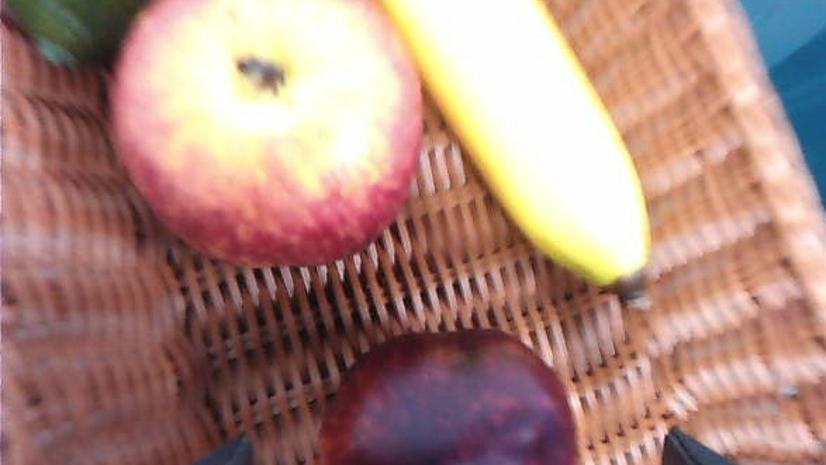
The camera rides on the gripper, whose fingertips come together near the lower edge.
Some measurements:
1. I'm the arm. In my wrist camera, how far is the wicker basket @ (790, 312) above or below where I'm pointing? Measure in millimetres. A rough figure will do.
11 millimeters up
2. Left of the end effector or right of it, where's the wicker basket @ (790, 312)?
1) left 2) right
2) right
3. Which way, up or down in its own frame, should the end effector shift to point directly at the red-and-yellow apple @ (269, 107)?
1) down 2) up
2) up
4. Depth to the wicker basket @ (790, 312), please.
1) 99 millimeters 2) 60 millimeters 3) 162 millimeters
3) 162 millimeters
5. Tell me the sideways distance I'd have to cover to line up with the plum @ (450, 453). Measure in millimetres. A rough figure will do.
3 millimeters left
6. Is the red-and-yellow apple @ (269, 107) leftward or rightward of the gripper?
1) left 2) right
1) left
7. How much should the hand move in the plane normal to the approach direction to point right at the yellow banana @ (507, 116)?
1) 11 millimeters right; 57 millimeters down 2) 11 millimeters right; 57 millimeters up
2) 11 millimeters right; 57 millimeters up
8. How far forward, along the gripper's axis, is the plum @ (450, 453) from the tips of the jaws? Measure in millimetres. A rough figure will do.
6 millimeters
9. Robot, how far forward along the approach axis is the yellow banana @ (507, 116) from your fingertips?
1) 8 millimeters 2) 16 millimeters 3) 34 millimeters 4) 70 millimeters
4) 70 millimeters
